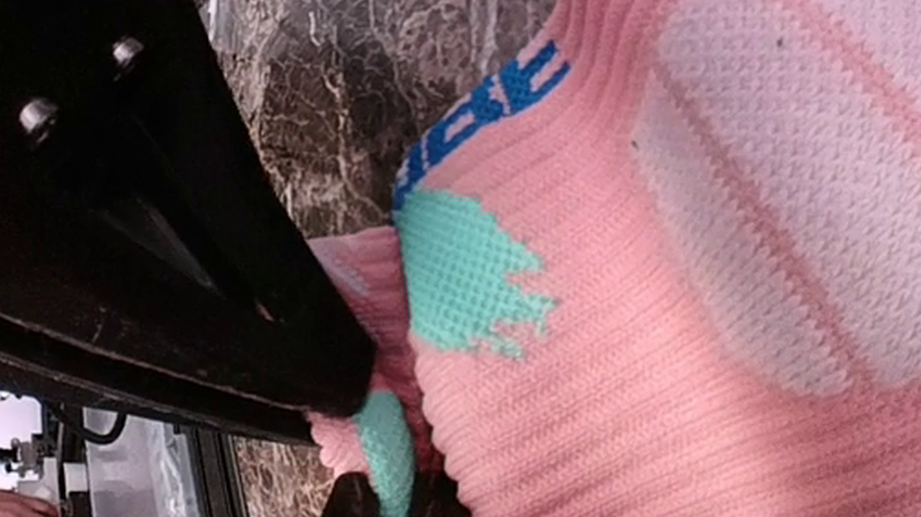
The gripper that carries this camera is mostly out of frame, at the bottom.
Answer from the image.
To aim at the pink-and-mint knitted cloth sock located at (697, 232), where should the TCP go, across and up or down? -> That's 3.2 centimetres right and 5.7 centimetres up.
